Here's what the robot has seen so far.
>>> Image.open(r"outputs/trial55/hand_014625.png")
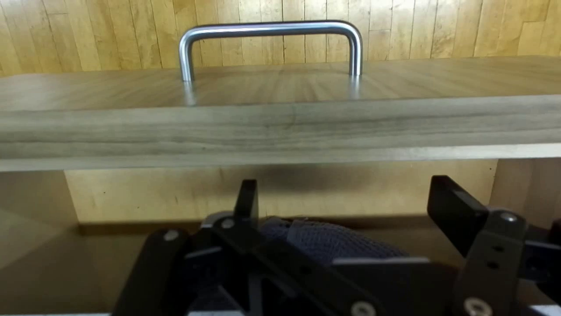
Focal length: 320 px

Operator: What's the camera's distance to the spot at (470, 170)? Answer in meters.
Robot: 0.255
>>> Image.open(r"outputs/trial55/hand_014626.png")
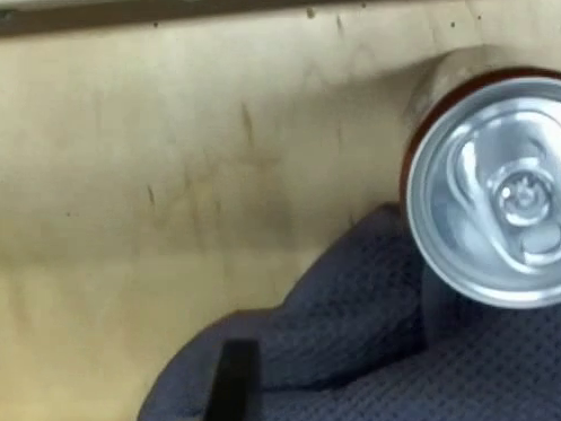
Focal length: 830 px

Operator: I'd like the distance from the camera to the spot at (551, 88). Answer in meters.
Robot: 0.179
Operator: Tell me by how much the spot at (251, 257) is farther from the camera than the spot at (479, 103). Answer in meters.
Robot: 0.132
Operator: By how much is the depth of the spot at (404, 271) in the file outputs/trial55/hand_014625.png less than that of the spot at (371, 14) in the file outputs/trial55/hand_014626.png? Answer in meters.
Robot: 0.192
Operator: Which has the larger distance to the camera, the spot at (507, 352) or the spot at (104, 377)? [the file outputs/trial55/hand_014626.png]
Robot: spot at (104, 377)
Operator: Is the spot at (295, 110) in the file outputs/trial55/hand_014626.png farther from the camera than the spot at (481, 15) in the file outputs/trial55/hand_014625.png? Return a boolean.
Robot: true
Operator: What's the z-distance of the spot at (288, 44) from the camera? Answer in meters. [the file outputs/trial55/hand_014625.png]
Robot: 0.225
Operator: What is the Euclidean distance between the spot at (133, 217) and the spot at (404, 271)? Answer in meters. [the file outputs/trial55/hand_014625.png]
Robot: 0.247
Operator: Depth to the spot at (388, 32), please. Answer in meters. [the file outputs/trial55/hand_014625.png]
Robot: 0.219
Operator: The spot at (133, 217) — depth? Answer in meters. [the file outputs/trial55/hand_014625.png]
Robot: 0.278
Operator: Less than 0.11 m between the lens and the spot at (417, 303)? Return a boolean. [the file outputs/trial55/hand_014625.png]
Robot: true
